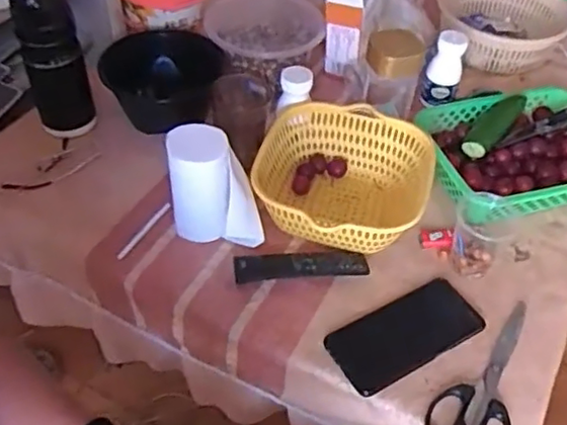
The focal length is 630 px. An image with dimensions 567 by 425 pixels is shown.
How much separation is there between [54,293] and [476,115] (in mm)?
593

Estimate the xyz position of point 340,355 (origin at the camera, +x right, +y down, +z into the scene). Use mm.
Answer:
(57, 143, 625)

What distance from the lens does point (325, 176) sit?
796mm

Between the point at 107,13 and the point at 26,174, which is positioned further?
the point at 107,13

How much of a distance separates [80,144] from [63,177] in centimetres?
6.4

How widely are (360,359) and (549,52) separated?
25.92 inches

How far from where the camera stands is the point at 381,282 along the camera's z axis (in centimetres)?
69.6

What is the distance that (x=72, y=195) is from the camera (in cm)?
77.6

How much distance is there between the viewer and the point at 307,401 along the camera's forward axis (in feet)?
2.200

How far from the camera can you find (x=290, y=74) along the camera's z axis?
2.537 ft

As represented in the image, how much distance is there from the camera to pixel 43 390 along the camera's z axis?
411 millimetres

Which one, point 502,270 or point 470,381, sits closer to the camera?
point 470,381

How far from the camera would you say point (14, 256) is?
2.600 ft

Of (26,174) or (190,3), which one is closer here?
(26,174)

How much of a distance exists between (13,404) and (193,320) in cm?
27.9

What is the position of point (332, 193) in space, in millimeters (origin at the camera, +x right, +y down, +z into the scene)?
(62, -24, 788)

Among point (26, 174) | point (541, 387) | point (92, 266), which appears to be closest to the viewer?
point (541, 387)

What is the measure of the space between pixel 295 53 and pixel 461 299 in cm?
39.6

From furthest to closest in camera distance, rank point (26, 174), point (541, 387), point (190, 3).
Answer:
1. point (190, 3)
2. point (26, 174)
3. point (541, 387)

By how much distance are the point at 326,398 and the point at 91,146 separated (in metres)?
0.440

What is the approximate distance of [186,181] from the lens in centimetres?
64.8

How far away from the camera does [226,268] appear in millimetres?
693

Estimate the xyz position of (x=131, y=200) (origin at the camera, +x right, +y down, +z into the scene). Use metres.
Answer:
(-0.193, -0.015, 0.793)
